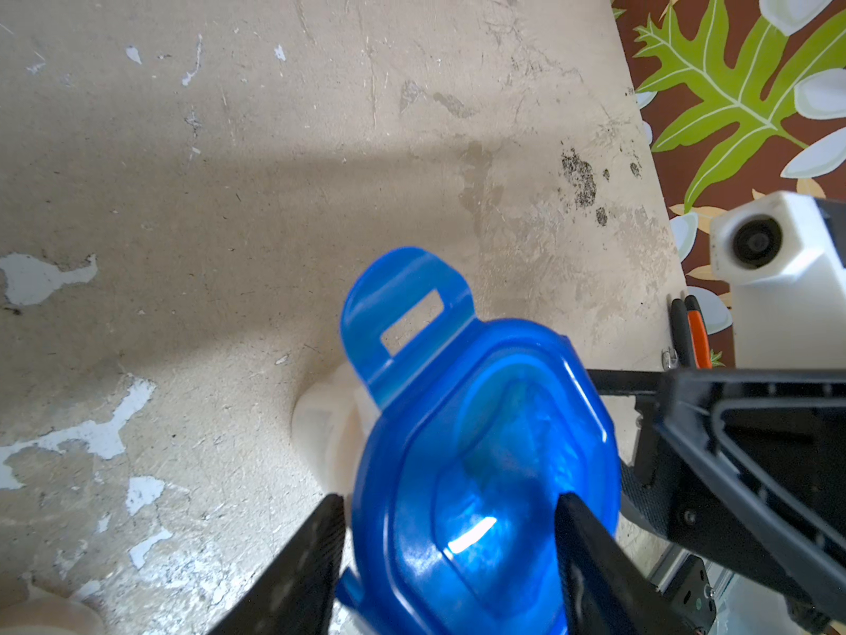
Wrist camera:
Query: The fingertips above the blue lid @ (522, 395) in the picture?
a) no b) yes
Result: a)
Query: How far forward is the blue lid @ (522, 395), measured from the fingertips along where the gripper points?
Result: 1.6 cm
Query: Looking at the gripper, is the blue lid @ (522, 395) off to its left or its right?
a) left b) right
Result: b)
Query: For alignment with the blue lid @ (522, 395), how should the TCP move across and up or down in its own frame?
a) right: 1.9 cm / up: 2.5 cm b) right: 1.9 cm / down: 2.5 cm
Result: a)
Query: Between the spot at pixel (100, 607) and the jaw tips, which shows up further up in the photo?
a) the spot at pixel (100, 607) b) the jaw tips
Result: b)
